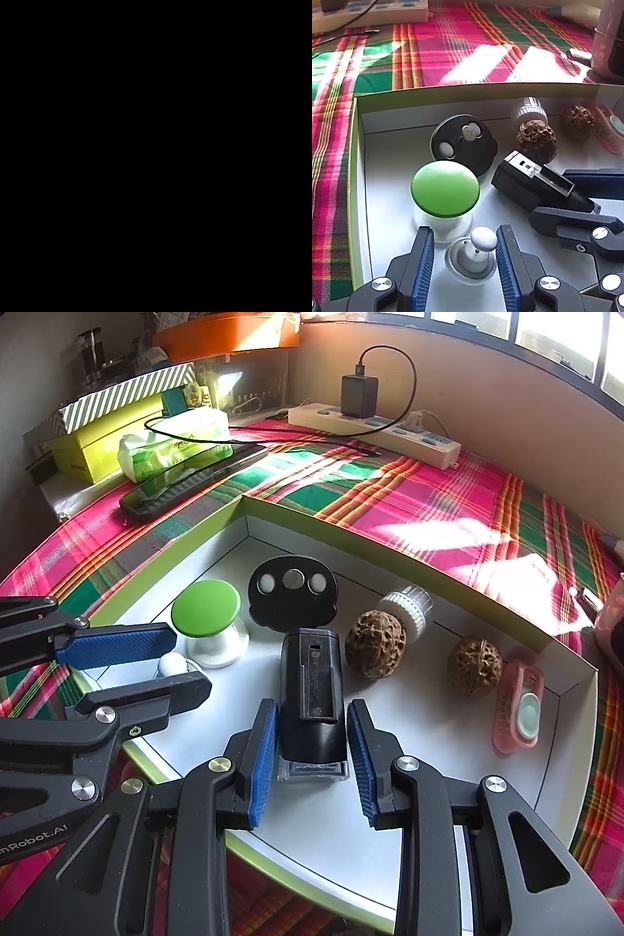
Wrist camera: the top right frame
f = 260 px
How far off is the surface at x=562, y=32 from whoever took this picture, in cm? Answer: 41
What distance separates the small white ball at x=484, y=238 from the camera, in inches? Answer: 4
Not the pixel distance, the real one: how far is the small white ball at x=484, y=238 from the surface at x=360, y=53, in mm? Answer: 265
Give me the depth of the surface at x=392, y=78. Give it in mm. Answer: 241
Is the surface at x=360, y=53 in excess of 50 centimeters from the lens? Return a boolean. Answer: false
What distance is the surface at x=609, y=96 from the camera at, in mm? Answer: 223
